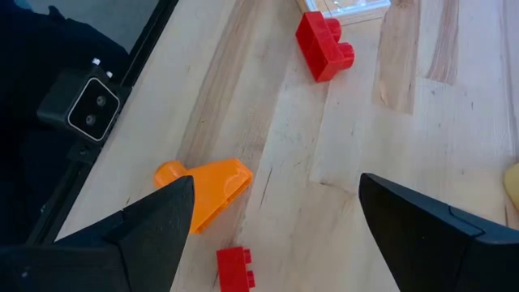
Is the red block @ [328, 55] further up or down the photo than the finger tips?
Up
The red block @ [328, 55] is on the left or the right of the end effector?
Right
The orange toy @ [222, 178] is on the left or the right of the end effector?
Left
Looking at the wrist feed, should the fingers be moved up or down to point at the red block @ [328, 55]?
Up
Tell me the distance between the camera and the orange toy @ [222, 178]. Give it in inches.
8.0 in
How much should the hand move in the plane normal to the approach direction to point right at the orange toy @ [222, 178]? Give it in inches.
Left: 1.5 in, down: 1.5 in
